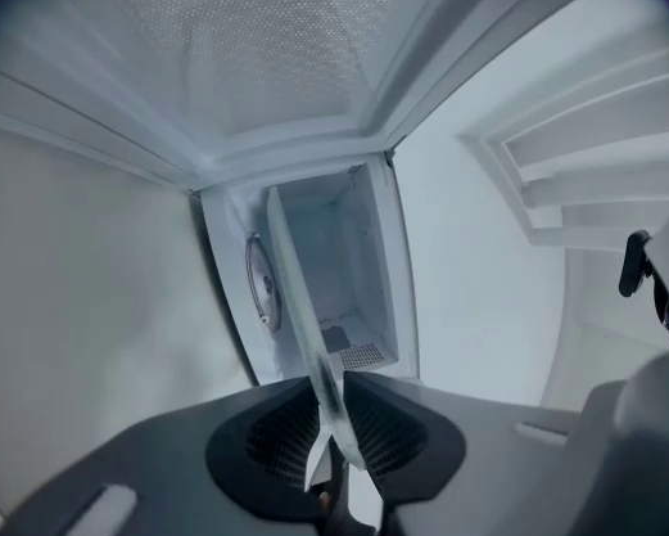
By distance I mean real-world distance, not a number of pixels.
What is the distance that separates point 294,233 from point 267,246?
0.250 feet

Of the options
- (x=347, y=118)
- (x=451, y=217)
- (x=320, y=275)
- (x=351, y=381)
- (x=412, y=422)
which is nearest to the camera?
(x=412, y=422)

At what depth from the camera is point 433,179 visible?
0.619 m

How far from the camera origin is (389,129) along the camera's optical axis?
0.526 feet

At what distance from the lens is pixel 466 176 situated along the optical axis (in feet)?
2.126

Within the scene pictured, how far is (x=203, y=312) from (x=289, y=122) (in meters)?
0.207

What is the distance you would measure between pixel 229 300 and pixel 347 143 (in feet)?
0.717

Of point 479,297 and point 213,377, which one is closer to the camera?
point 213,377

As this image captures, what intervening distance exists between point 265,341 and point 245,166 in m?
0.205

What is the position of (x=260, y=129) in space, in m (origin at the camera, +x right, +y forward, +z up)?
(-0.059, 0.135, 0.113)

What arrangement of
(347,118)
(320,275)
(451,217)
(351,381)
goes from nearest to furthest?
(351,381), (347,118), (320,275), (451,217)

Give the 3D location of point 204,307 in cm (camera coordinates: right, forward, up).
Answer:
(-15.0, 19.6, -4.4)

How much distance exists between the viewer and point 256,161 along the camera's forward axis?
17.4 centimetres

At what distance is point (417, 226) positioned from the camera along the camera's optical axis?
61.5 centimetres

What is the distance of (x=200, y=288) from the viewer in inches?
7.79

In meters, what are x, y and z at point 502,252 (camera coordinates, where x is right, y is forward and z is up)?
(0.739, 0.700, 0.082)

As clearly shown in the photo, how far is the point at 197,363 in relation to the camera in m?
0.151

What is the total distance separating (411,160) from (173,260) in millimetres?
707

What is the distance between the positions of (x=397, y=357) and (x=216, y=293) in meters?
0.269

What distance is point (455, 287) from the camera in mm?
656

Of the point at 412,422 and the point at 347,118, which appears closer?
the point at 412,422

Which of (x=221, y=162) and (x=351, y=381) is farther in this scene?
(x=221, y=162)

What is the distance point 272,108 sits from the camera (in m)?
0.117
